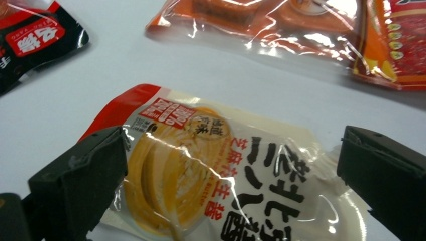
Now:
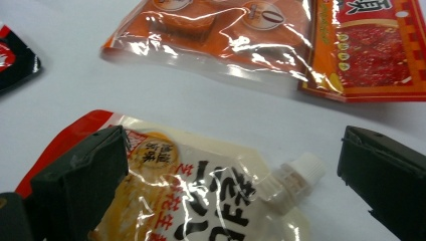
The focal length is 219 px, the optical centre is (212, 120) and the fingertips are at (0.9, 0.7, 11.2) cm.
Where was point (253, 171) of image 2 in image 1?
[307, 150]
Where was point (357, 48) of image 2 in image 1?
[411, 37]
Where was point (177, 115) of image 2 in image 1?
[223, 94]
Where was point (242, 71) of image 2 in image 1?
[288, 55]
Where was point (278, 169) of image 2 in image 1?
[332, 150]
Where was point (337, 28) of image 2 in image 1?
[387, 17]
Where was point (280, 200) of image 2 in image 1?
[337, 180]
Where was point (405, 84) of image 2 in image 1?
out of view
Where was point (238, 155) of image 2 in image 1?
[290, 133]
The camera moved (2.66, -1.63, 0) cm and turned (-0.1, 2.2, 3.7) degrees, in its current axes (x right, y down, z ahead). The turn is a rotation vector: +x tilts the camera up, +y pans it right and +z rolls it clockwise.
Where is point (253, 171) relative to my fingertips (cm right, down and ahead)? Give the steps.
Same point in image 1: (307, 150)
Lens distortion: small
Without the rotation = (307, 150) rotated by (0.1, -2.2, -3.7) degrees = (299, 143)
Parallax in x = 299 - 253 = 46 px
Pixels from centre = 299 - 212 = 87 px
Depth = (focal length * move right - pixels from centre * move ahead) / parallax = (219 * 2.66 - 87 * 0) / 46 = (582.54 - 0) / 46 = 582.54 / 46 = 12.7 cm
Right of the camera = (x - centre x) * depth / focal length = (253 - 212) * 12.7 / 219 = 2.4 cm
Down from the camera = (y - centre y) * depth / focal length = (171 - 120) * 12.7 / 219 = 3.0 cm
From the fingertips = (right, down, depth) - fingertips = (2.4, 3.0, 12.7) - (0.9, 0.7, 11.2) = (1.5, 2.3, 1.5) cm
Between the fingers? no
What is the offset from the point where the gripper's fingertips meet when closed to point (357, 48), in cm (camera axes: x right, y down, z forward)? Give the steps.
Same point in image 1: (411, 37)
Lens distortion: small
Without the rotation = (411, 37) rotated by (0.1, -2.2, -3.7) degrees = (391, 27)
Parallax in x = 391 - 357 = 34 px
Pixels from centre = 391 - 212 = 179 px
Depth = (focal length * move right - pixels from centre * move ahead) / parallax = (219 * 2.66 - 179 * 0) / 34 = (582.54 - 0) / 34 = 582.54 / 34 = 17.1 cm
Right of the camera = (x - centre x) * depth / focal length = (357 - 212) * 17.1 / 219 = 11.3 cm
Down from the camera = (y - centre y) * depth / focal length = (48 - 120) * 17.1 / 219 = -5.6 cm
From the fingertips = (right, down, depth) - fingertips = (11.3, -5.6, 17.1) - (0.9, 0.7, 11.2) = (10.4, -6.3, 5.9) cm
Between the fingers? no
